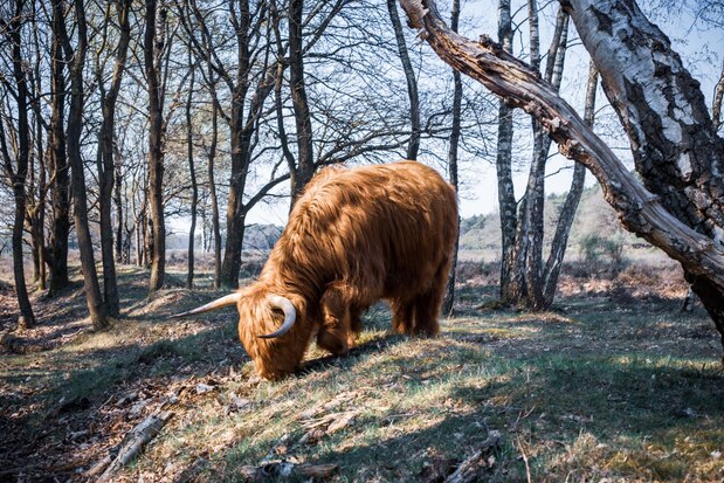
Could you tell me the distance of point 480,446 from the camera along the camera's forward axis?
4.03m

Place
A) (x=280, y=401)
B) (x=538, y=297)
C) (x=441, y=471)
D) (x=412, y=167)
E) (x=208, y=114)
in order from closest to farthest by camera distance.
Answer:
(x=441, y=471) → (x=280, y=401) → (x=412, y=167) → (x=538, y=297) → (x=208, y=114)

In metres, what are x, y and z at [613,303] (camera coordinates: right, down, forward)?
(7.39, 1.82, 18.37)

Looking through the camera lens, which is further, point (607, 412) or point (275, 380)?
point (275, 380)

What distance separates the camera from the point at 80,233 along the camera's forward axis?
13.6m

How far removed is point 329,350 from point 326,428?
2218 mm

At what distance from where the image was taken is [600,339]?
1037cm

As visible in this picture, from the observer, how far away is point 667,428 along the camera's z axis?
4041mm

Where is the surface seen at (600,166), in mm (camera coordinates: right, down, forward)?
(1500, -471, 3932)

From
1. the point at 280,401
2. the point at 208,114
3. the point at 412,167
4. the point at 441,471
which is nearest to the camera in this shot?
the point at 441,471

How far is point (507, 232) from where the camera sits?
15645 mm

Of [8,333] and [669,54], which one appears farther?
[8,333]

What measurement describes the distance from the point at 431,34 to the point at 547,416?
2850mm

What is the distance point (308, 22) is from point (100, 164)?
1030 cm

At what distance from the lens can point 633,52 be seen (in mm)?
4369

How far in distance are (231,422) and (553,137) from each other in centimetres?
409

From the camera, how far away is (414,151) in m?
15.2

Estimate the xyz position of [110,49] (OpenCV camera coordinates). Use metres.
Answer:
(-7.76, -5.92, 19.30)

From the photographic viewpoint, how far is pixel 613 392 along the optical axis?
4.77 m

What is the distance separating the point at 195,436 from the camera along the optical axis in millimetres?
6087

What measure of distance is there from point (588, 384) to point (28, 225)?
28.6 m

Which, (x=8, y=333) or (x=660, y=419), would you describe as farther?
(x=8, y=333)

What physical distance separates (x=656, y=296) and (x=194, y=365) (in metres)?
15.5
